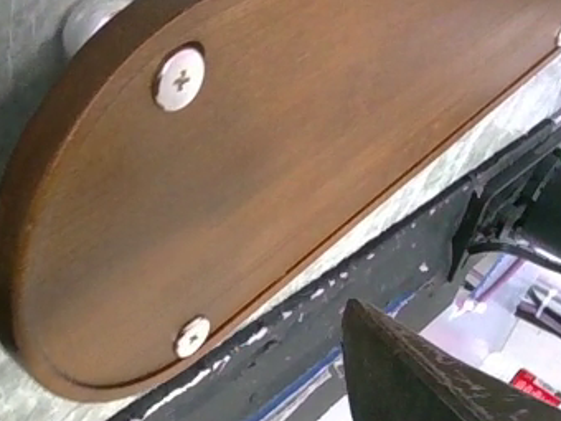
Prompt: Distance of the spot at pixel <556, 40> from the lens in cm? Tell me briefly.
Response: Close to 32.6 cm.

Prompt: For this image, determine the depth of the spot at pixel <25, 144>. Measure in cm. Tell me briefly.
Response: Roughly 11.8 cm.

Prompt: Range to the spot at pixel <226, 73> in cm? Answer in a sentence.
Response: Its depth is about 14.0 cm.

